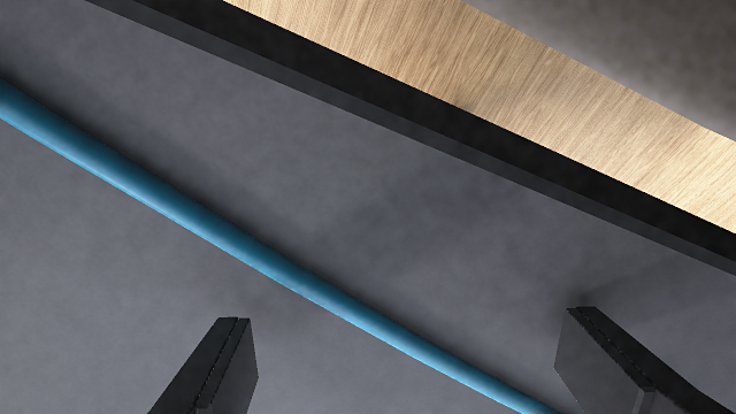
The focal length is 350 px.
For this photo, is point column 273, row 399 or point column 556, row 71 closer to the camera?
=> point column 273, row 399
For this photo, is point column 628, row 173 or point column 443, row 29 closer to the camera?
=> point column 443, row 29
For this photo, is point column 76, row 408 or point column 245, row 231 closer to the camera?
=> point column 245, row 231
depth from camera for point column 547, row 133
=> 39.0 inches
